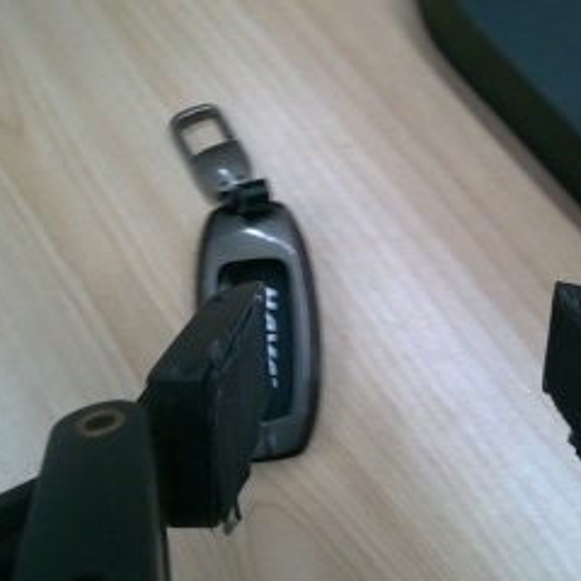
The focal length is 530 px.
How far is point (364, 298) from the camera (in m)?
0.198
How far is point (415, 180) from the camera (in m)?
0.213
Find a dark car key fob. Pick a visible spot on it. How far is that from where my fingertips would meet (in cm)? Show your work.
Where the fingertips would meet: at (403, 320), depth ~ 11.2 cm
Dark car key fob: at (250, 245), depth ~ 18.0 cm
Ahead = object depth - fingertip depth = 18.0 - 11.2 = 6.8 cm
Right of the fingertips ~ -4.7 cm
Down from the fingertips ~ -2.2 cm
Straight-line distance = sqrt(ahead**2 + right**2 + down**2) = sqrt(6.8**2 + (-4.7)**2 + (-2.2)**2) = 8.6 cm
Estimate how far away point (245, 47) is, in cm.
22.7
